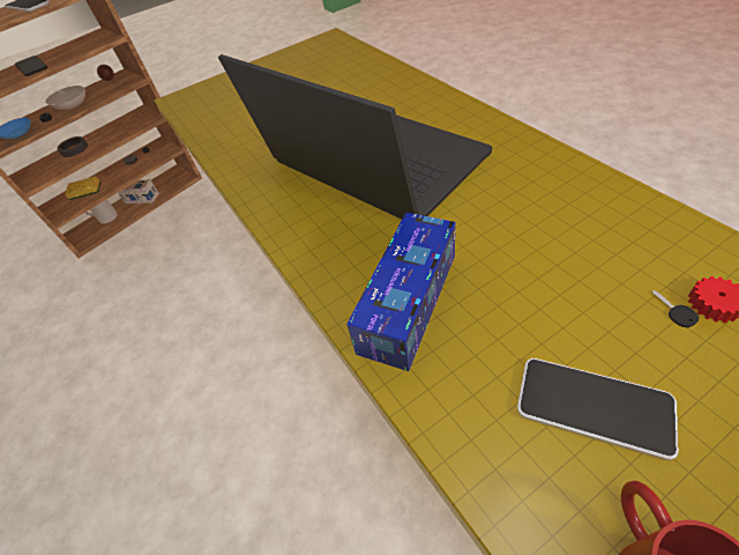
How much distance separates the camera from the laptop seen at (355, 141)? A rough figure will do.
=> 0.57 metres
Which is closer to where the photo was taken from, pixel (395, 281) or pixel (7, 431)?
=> Pixel (395, 281)
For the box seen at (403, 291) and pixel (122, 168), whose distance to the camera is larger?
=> Pixel (122, 168)
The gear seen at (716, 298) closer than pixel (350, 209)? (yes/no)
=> Yes
